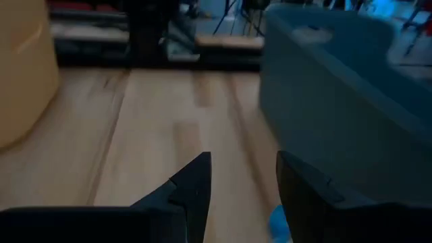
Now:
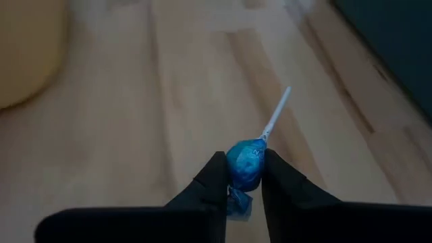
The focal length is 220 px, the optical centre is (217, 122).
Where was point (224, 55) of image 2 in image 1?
[167, 139]
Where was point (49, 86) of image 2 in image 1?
[15, 146]
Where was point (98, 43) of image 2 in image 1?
[72, 118]
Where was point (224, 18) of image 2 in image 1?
[177, 112]
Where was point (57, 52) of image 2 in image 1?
[32, 121]
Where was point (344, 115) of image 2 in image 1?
[251, 197]
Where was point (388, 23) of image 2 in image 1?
[287, 129]
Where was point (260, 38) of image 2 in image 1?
[200, 129]
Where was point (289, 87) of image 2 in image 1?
hidden
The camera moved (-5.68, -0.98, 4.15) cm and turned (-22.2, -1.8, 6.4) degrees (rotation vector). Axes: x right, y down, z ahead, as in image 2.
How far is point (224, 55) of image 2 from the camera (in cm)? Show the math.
In image 1: (167, 139)
Lens distortion: small
With the camera's turn undone = (167, 139) rotated by (22.2, 1.8, -6.4) degrees = (170, 57)
Disparity in x = 170 - 224 = -54 px
Pixels from centre = 170 - 217 = -47 px
Depth = (focal length * move right - pixels from centre * move ahead) / disparity = (220 * (-5.68) - (-47) * 4.15) / (-54) = (-1249.6 - (-195.05)) / (-54) = -1054.55 / (-54) = 19.5 cm
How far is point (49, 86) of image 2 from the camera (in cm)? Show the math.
In image 1: (15, 146)
Lens distortion: small
With the camera's turn undone = (15, 146) rotated by (22.2, 1.8, -6.4) degrees = (24, 82)
Disparity in x = 24 - 49 = -25 px
Pixels from centre = 24 - 217 = -193 px
Depth = (focal length * move right - pixels from centre * move ahead) / disparity = (220 * (-5.68) - (-193) * 4.15) / (-25) = (-1249.6 - (-800.95)) / (-25) = -448.65 / (-25) = 17.9 cm
